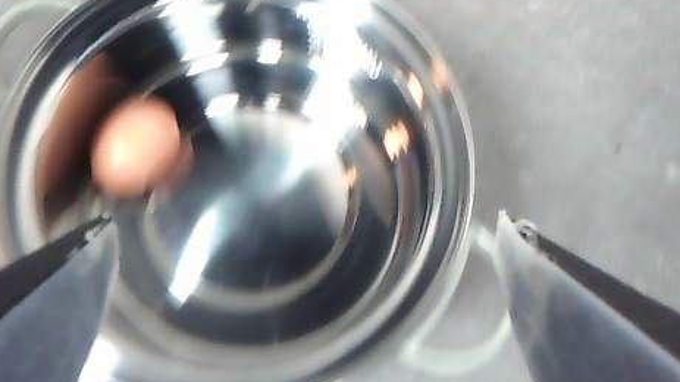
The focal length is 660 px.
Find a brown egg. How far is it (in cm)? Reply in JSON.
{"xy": [135, 150], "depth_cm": 36.9}
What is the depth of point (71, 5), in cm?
49.3
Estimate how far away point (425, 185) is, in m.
0.353
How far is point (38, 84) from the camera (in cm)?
32.8
